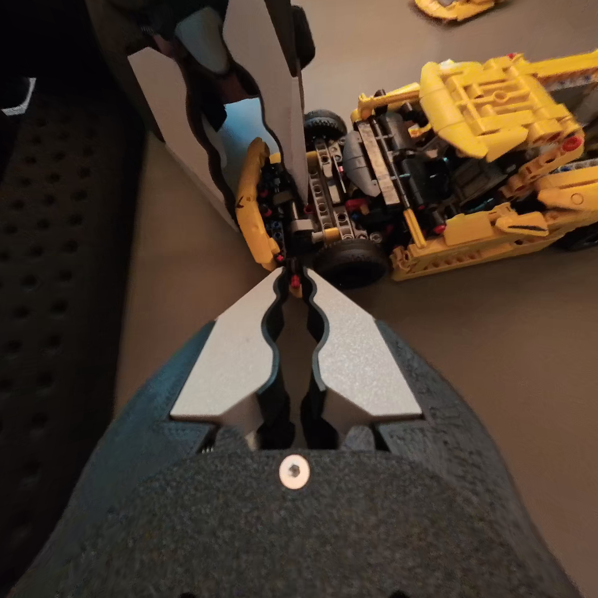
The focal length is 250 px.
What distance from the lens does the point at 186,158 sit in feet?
0.486

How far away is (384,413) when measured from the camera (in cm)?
6.4

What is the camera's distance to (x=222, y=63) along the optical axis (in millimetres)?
153

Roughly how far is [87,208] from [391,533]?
243 mm

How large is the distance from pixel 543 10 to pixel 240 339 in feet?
1.487

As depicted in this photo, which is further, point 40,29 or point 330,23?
point 330,23

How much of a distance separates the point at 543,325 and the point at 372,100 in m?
0.175

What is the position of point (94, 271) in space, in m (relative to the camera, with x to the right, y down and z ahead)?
(-0.137, -0.018, 0.168)

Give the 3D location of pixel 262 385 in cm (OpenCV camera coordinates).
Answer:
(-1.0, 2.4, 7.1)

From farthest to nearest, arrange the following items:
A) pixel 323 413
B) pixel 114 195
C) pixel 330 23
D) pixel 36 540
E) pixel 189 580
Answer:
1. pixel 330 23
2. pixel 114 195
3. pixel 36 540
4. pixel 323 413
5. pixel 189 580

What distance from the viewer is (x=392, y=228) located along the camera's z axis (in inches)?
5.95

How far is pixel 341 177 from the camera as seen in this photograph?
15.9cm

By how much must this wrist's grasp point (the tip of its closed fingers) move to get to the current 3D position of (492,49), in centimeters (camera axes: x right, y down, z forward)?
(19.0, -22.9, 9.3)

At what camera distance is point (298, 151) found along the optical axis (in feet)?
0.482

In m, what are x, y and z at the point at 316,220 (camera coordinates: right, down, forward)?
(0.011, -0.051, 0.162)

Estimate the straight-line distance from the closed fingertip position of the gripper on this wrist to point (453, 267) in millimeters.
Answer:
102

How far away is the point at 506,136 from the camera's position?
115 mm

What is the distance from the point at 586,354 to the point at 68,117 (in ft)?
1.369

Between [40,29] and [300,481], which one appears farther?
[40,29]

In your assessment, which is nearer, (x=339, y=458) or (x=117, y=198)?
(x=339, y=458)

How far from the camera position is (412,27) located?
0.863 feet

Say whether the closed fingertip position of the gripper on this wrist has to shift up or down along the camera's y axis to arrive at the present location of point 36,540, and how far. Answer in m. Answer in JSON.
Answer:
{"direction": "down", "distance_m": 0.131}

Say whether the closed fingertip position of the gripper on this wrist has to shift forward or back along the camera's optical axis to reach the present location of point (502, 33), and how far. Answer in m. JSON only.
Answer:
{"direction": "forward", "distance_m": 0.100}

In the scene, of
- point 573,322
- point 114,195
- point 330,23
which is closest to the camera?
point 573,322

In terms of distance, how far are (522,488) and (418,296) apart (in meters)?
0.114

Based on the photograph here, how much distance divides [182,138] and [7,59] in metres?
0.222

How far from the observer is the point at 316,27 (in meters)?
0.272
